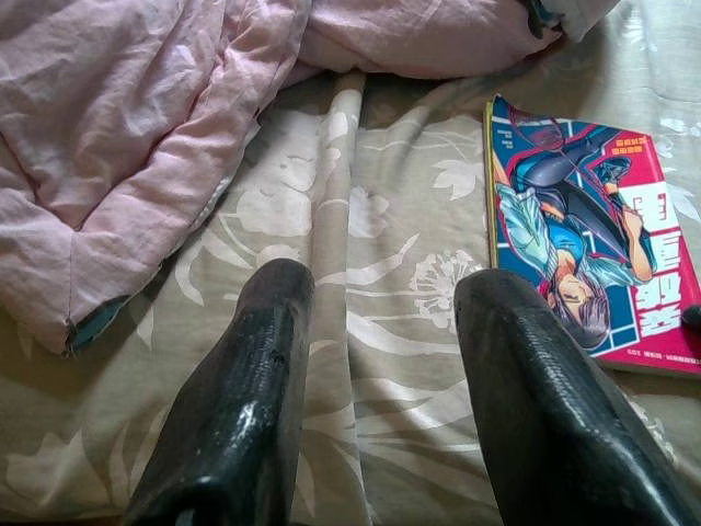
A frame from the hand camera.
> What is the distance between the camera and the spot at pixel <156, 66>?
26.5 cm
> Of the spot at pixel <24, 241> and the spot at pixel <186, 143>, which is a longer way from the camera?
the spot at pixel <186, 143>
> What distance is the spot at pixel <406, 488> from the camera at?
25.1 cm
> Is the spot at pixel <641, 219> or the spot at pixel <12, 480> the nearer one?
the spot at pixel <12, 480>
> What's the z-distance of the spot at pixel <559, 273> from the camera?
29.2 cm
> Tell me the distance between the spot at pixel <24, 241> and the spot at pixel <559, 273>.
31.2 cm
